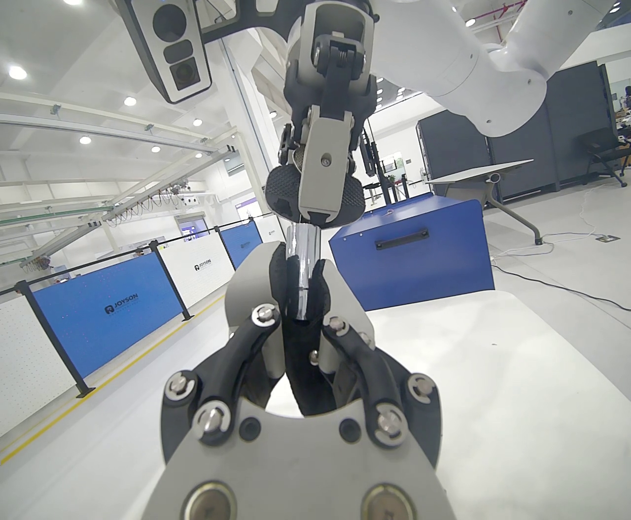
How far does pixel (276,366) lie from the point of view of this shot? Give it in m. Tell me briefly.

The camera is 0.09 meters from pixel (276,366).

Which has more distance from the camera: pixel (213,287) or the lock @ (302,250)? Tell me briefly.

Looks like pixel (213,287).

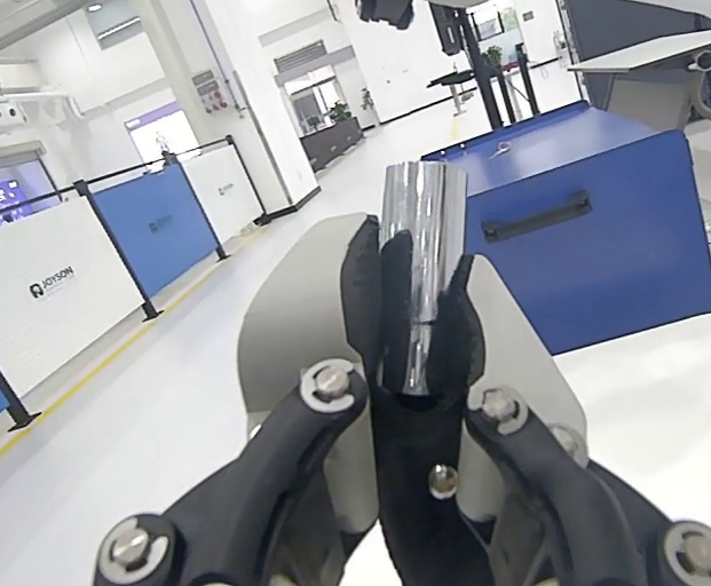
How far does the lock @ (421,206) lie from the point of view of this shot? Give it in m. Tell me briefly.

The camera is 0.12 meters from the lock @ (421,206).

Which has more distance from the camera: pixel (74,115) or pixel (652,100)? Tell me briefly.

Looks like pixel (74,115).

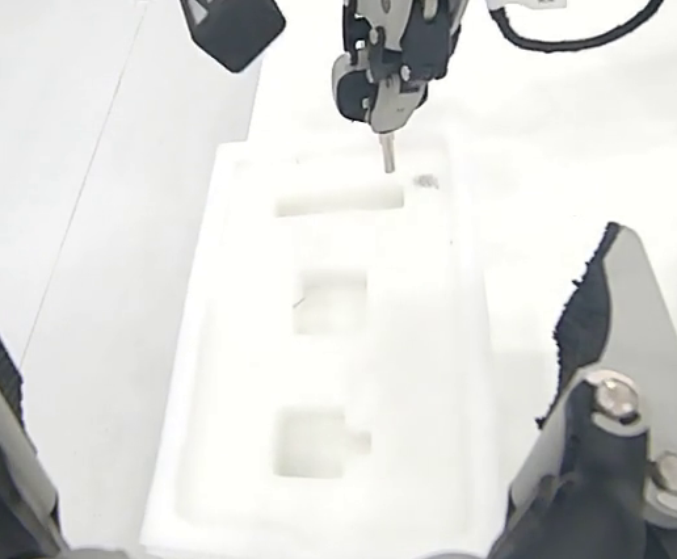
How far does pixel (260,449) lie from the point of view of this shot? Give it in m. Tell me briefly.

The camera is 0.39 meters from pixel (260,449).

Which has more distance from the camera: pixel (546,59) or pixel (273,368)? Tell me briefly.

Looks like pixel (546,59).

